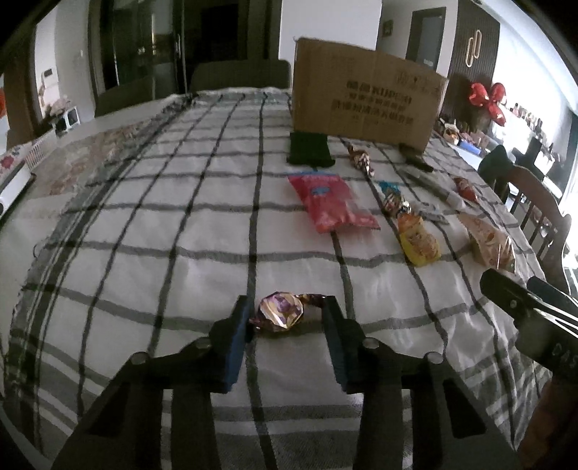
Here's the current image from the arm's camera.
**Guess how far the table @ <126, 224> is from the lens.**
Roughly 6.4 in

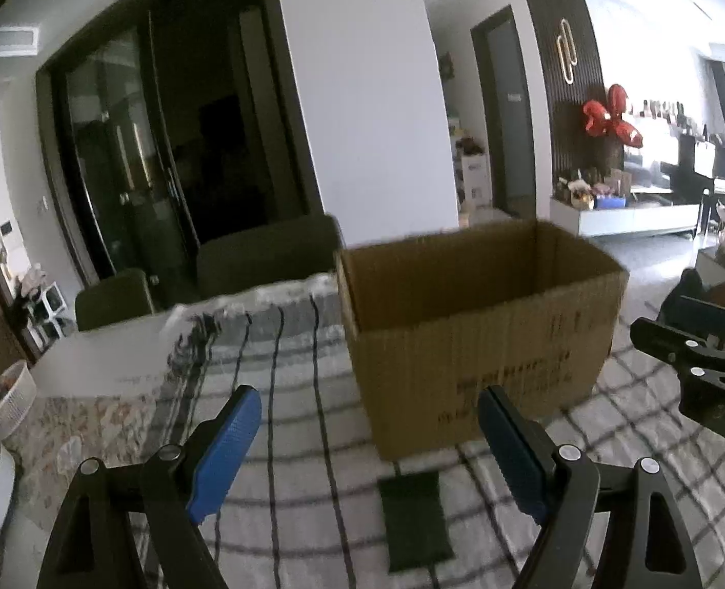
**Guess how far pixel <274, 289> is from the lens.**
Roughly 24.5 in

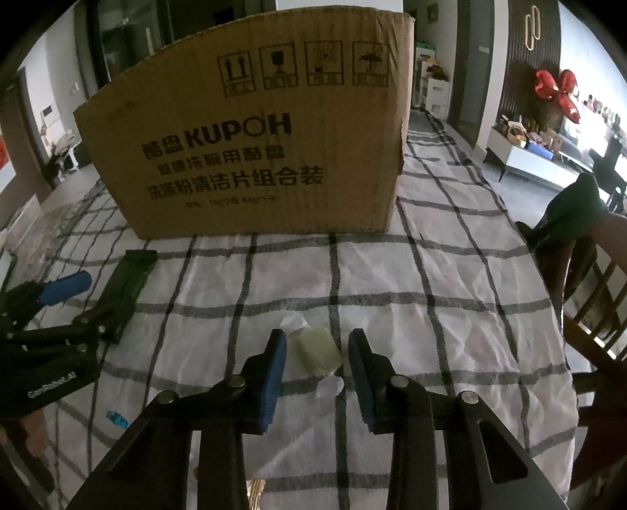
**Guess how far the box @ <258, 129> is from the lens.**
Roughly 4.4 in

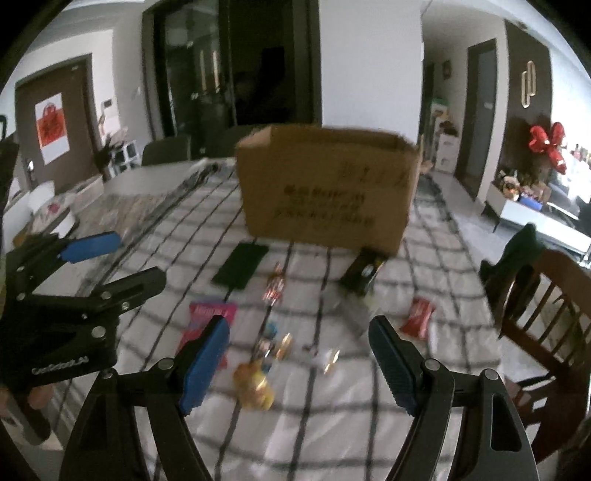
**Guess how far the dark bar @ <364, 274> is from the lens.**
Roughly 10.6 in

